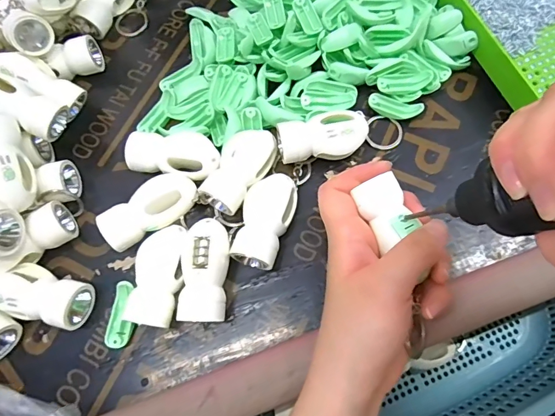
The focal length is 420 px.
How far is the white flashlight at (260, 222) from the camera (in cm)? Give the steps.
Opposite edges: (282, 173), (246, 265)
Actual size ≈ 6.9 cm
Apparent size = sqrt((282 - 246)^2 + (265 - 173)^2) = 99 px
Depth = focal length * actual size / apparent size = 420 * 6.9 / 99 = 29.3 cm
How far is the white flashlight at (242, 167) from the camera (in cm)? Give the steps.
Opposite edges: (266, 130), (219, 211)
Actual size ≈ 6.8 cm
Apparent size = sqrt((266 - 219)^2 + (211 - 130)^2) = 94 px
Depth = focal length * actual size / apparent size = 420 * 6.8 / 94 = 30.4 cm
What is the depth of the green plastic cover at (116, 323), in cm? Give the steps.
Opposite edges: (130, 282), (114, 349)
Actual size ≈ 4.6 cm
Apparent size = sqrt((130 - 114)^2 + (349 - 282)^2) = 69 px
Depth = focal length * actual size / apparent size = 420 * 4.6 / 69 = 28.0 cm
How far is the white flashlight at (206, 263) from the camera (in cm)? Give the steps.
Opposite edges: (208, 217), (200, 322)
Actual size ≈ 7.0 cm
Apparent size = sqrt((208 - 200)^2 + (322 - 217)^2) = 105 px
Depth = focal length * actual size / apparent size = 420 * 7.0 / 105 = 28.0 cm
